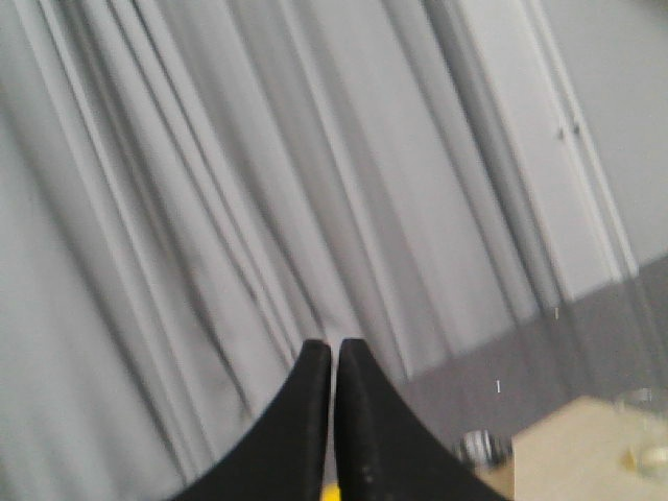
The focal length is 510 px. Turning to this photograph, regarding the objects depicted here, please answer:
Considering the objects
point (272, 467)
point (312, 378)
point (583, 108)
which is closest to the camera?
point (272, 467)

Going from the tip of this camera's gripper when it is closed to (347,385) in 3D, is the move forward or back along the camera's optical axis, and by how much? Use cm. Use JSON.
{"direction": "back", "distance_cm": 2.5}

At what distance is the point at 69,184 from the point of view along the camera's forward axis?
2.307 feet

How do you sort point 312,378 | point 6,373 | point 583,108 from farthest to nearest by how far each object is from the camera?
point 583,108 → point 6,373 → point 312,378

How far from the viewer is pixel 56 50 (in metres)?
0.688

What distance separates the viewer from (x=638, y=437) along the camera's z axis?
0.494 meters

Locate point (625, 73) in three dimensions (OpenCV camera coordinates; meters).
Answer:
(0.618, -0.331, 1.103)

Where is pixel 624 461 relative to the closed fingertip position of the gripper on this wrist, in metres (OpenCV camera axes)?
(0.260, 0.175, 0.348)

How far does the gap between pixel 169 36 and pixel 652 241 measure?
1.027m

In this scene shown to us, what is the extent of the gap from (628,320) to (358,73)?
1.972ft

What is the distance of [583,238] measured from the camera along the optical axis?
3.409ft

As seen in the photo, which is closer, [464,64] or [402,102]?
[402,102]

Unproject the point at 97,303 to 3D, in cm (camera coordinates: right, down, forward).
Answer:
(-32.0, 10.0, 69.9)

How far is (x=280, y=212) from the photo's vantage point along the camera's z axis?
0.820 metres

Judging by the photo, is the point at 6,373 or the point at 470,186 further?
the point at 470,186

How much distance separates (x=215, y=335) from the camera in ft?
2.533

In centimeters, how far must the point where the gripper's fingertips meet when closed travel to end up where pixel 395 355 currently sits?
77.9

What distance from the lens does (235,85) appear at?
0.804 m

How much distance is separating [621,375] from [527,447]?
0.693 ft

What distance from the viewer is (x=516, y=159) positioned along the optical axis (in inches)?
39.60

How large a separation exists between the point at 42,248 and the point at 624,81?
1133 mm

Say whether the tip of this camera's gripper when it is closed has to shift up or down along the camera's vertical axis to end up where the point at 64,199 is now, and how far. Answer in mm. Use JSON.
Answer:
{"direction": "up", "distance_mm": 73}

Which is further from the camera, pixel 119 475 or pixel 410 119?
pixel 410 119

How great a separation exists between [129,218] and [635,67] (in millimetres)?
1061

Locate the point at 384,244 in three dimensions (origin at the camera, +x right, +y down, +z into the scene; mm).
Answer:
(84, 26, 860)

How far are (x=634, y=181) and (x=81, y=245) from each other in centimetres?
106.2

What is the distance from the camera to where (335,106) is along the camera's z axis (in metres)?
0.850
